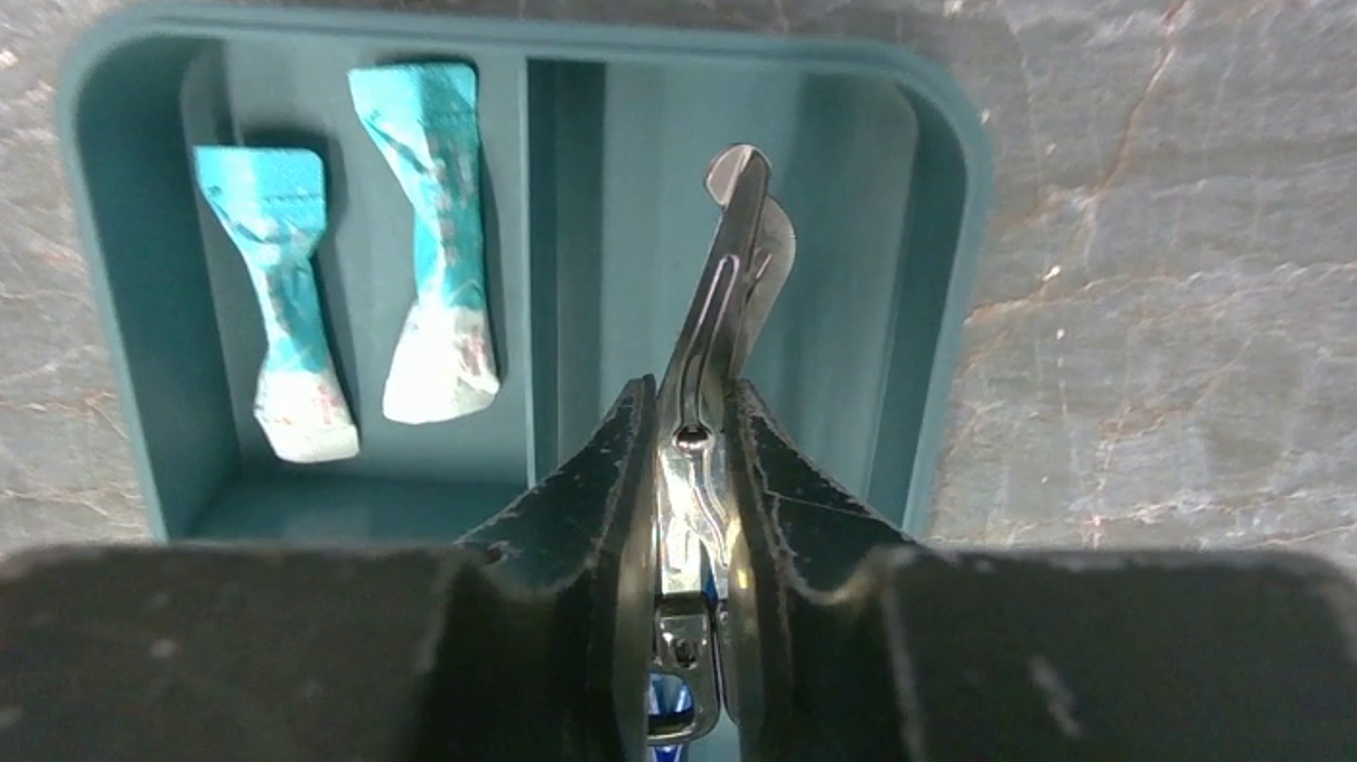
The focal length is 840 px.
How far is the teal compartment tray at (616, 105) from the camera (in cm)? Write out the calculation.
Actual size: about 15.4 cm
Opposite edges: (93, 272), (973, 272)
Apparent size = 973 - 93 = 880 px
Depth = focal length * actual size / apparent size = 840 * 15.4 / 880 = 14.7 cm
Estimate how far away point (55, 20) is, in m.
0.157
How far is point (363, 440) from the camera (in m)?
0.190
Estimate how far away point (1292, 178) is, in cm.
16.5
